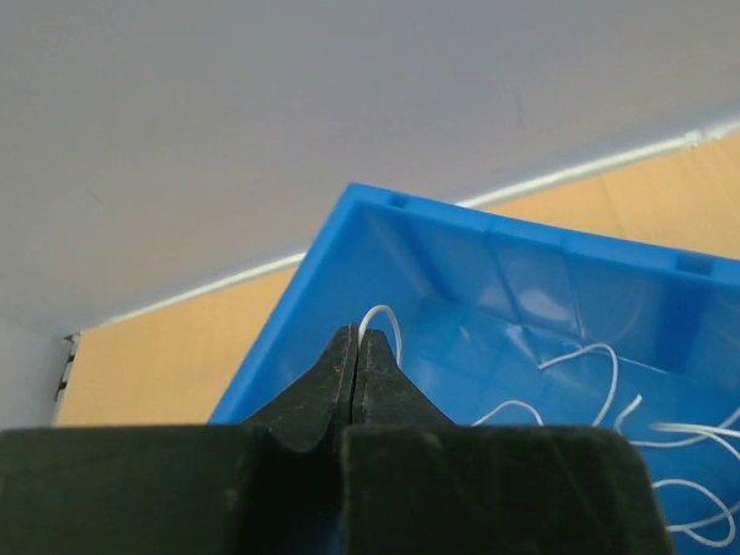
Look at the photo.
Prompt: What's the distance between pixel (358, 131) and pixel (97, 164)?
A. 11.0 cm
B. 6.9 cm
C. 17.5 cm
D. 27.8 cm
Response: C

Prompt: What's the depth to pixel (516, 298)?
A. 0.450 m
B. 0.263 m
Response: B

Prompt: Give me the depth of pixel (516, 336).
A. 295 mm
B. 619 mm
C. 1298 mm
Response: A

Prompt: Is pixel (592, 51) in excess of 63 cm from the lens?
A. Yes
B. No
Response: B

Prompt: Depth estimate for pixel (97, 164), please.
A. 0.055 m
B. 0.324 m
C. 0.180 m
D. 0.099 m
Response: B

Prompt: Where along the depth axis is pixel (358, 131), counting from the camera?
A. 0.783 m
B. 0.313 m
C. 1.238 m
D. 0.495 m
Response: B

